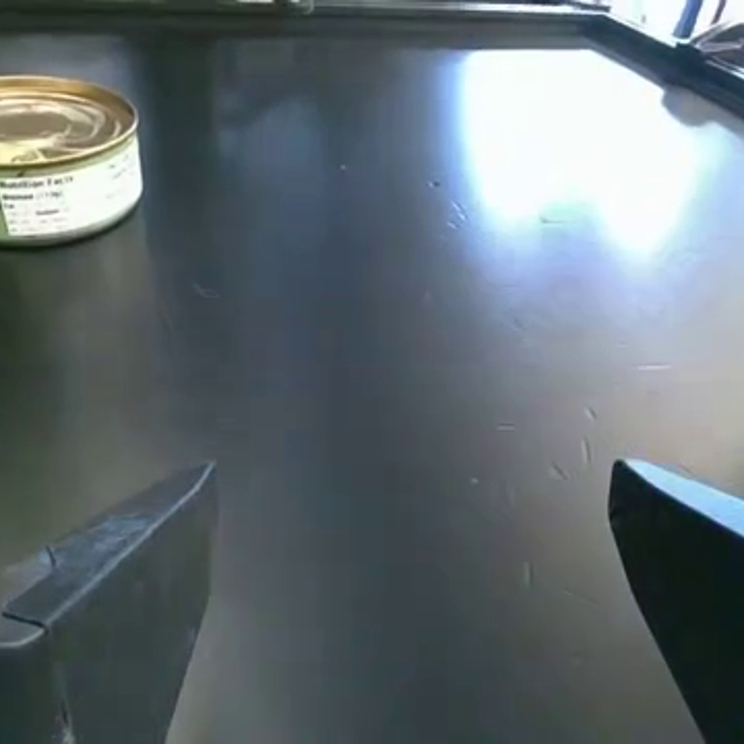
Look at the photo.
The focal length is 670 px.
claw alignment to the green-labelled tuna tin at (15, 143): 14.6 cm left, then 4.8 cm up
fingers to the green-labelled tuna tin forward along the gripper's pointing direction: 18.0 cm
